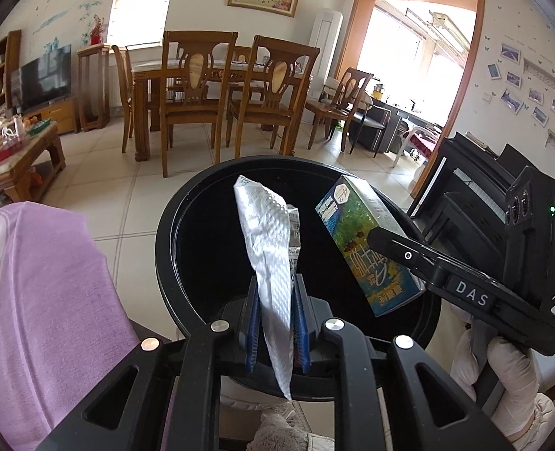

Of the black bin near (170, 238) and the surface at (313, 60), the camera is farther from the surface at (313, 60).
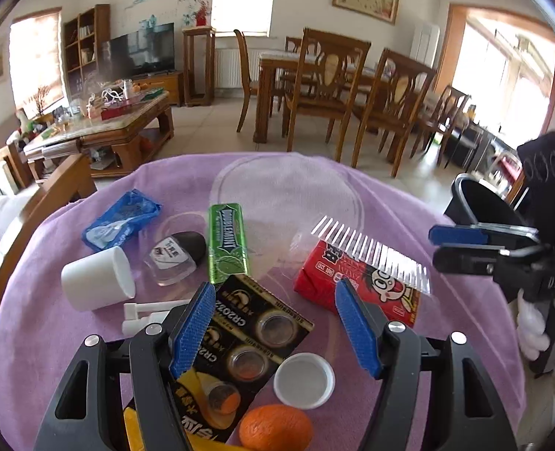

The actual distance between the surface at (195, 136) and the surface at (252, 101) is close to three feet.
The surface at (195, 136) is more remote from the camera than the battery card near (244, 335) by six feet.
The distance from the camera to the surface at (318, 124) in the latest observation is eight feet.
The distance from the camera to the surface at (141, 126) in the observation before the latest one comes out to five feet.
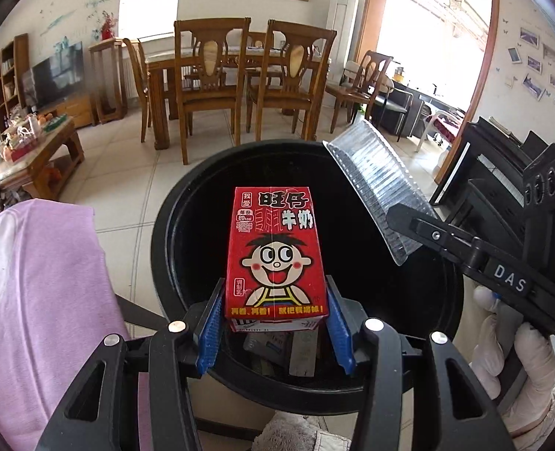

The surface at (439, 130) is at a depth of six feet.
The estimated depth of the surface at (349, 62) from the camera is eight feet.
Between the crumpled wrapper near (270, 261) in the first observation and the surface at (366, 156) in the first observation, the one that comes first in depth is the crumpled wrapper near (270, 261) in the first observation.
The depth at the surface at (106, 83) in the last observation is six feet.
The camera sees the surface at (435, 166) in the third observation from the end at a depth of four feet.
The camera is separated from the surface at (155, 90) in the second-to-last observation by five feet.
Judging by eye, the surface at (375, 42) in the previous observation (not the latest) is seven feet from the camera.
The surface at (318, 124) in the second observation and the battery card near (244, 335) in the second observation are eight feet apart.
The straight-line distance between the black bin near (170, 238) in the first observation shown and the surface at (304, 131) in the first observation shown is nine feet.
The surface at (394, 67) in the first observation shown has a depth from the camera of nine feet.
